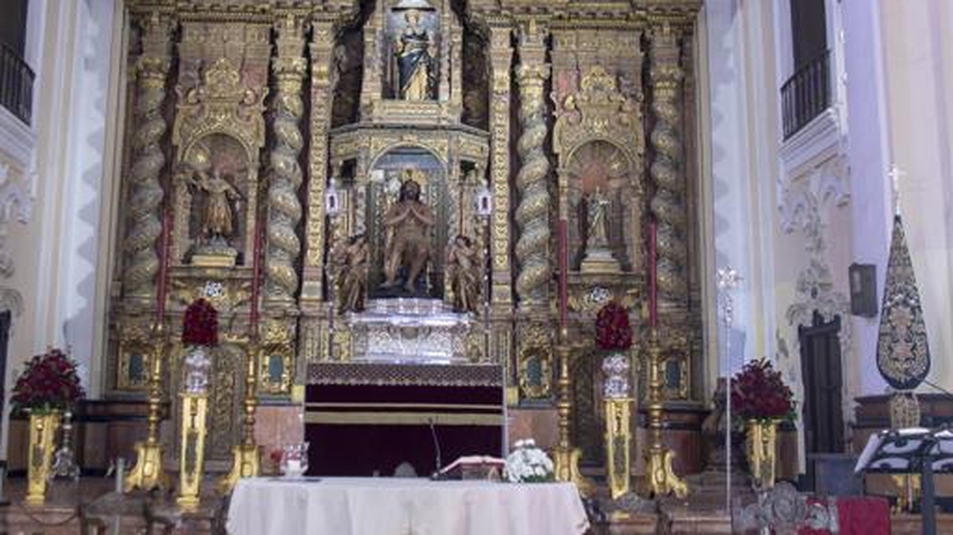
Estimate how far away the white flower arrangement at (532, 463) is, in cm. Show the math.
Edge pixels: (505, 464), (554, 465)
Physical size: about 26.3 cm
Apparent size = sqrt((554 - 505)^2 + (465 - 464)^2) = 49 px
Focal length: about 1210 px
Depth = focal length * physical size / apparent size = 1210 * 26.3 / 49 = 649.4 cm
